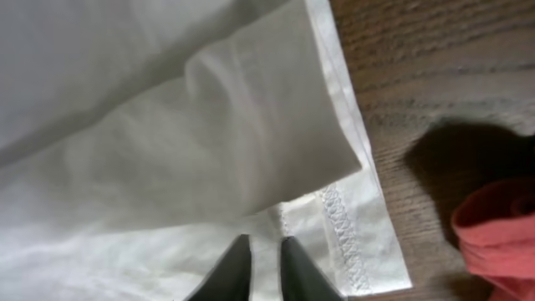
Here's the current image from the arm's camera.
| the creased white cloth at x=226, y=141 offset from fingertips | 1.4 centimetres left, then 3.2 centimetres up, then 2.0 centimetres forward |
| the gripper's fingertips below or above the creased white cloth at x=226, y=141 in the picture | below |
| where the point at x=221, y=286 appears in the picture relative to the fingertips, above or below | below |
